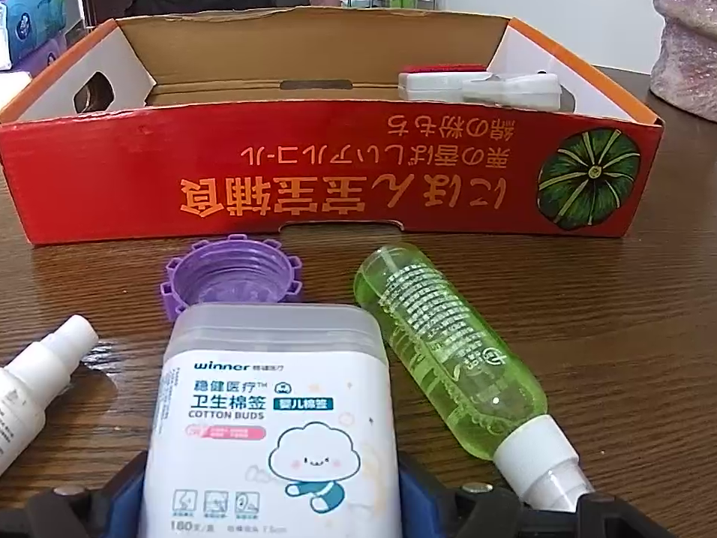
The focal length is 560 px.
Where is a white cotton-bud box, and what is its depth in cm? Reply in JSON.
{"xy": [271, 449], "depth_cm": 12.4}
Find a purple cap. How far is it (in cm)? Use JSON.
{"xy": [232, 280], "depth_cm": 22.7}
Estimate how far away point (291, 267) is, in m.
0.22
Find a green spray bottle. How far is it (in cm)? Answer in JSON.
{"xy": [459, 352], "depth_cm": 17.0}
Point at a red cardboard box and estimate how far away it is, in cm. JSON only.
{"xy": [323, 178], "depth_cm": 24.6}
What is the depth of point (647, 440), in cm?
17.2
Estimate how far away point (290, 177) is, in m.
0.25
